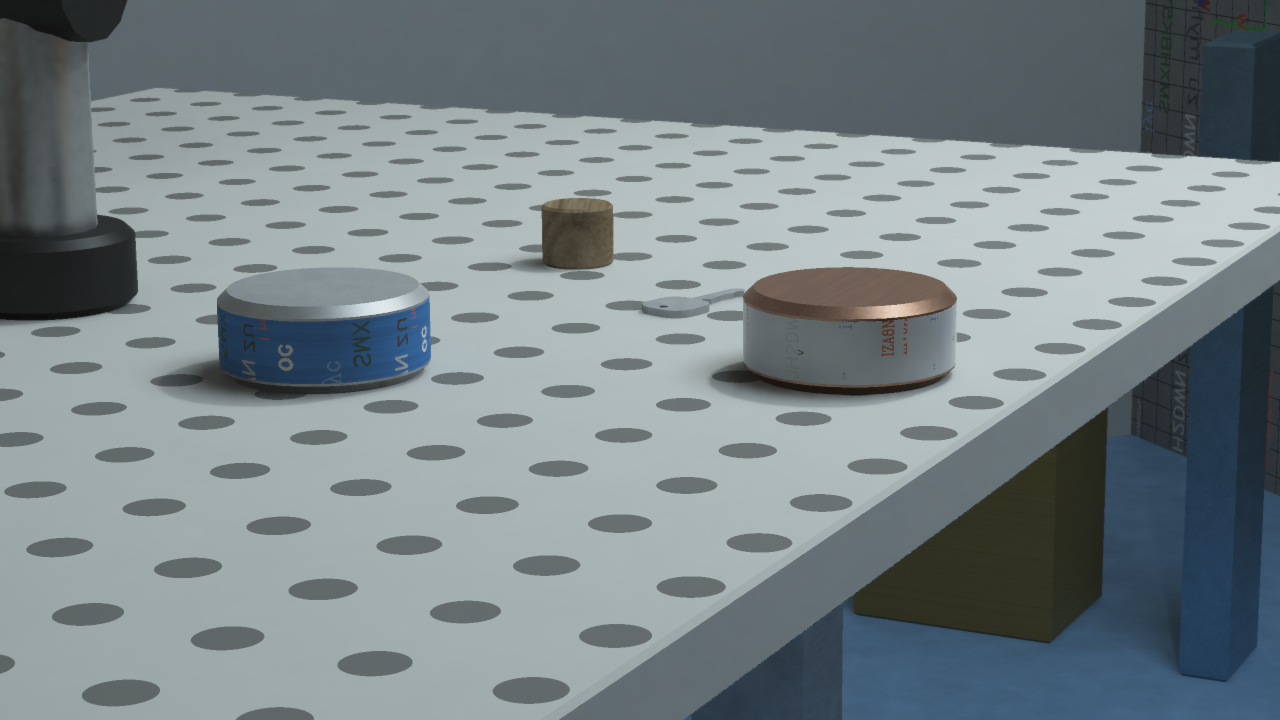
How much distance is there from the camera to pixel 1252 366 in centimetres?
326.0

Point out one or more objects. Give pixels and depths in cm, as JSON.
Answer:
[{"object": "can", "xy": [849, 330], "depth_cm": 106.5}, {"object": "key", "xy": [687, 304], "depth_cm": 122.3}]

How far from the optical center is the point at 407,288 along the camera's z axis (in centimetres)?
110.7

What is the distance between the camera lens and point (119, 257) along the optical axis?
48.44 inches

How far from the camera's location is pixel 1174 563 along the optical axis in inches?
148.09

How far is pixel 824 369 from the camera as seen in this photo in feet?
3.512

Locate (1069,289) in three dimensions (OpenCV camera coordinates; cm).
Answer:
(19.6, -3.2, 126.4)

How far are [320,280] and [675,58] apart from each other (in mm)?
2870

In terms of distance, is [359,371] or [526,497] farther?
[359,371]

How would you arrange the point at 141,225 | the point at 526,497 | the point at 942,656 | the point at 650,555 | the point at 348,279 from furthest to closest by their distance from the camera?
the point at 942,656 → the point at 141,225 → the point at 348,279 → the point at 526,497 → the point at 650,555

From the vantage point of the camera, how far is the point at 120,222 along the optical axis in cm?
125.4

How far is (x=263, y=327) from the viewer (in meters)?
1.078

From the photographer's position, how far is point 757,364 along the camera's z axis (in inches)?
42.98

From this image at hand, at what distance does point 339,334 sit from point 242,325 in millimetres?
40

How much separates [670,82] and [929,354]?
9.561 ft

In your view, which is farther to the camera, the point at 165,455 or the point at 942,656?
the point at 942,656

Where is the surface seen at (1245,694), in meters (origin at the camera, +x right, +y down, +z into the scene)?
(0.714, 0.395, 3.266)

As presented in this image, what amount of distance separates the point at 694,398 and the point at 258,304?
6.86 inches
